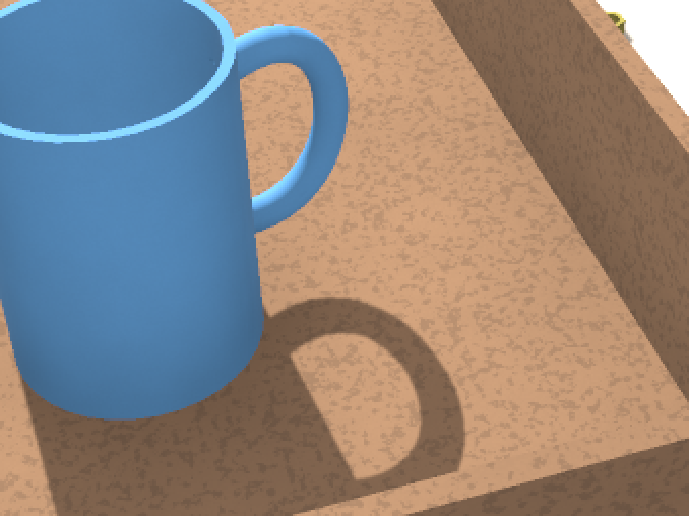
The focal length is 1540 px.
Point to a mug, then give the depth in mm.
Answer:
(135, 206), 366 mm

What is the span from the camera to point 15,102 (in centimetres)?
40.9

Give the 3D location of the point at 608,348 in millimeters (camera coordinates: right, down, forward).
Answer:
(73, 25, 423)

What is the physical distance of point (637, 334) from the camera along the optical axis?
42.7 cm

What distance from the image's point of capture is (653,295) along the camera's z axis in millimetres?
414

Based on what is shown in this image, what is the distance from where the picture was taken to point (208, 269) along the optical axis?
39.1 centimetres

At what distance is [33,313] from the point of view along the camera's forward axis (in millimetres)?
395

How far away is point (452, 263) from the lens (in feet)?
1.484

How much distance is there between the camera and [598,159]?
431 millimetres

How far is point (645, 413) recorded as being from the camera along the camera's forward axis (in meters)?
0.405

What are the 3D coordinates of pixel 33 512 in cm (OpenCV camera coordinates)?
(-7.7, 6.3, 39.0)
